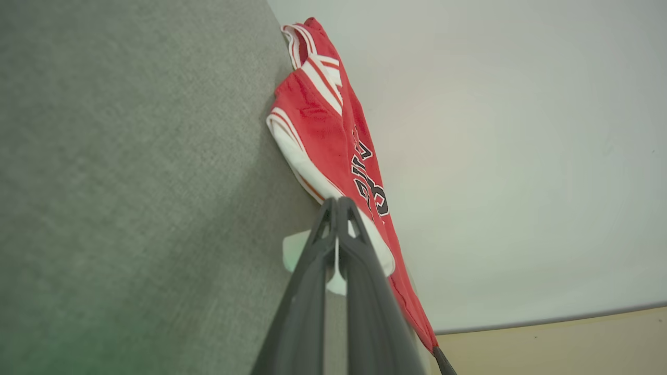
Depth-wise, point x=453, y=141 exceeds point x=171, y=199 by 456 mm.
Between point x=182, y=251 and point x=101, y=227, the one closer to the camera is point x=101, y=227.
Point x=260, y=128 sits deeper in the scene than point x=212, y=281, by 53 mm.
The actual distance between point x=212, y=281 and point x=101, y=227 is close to 42 mm.
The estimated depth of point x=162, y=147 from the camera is 88 mm.
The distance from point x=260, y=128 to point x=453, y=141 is 505 mm.
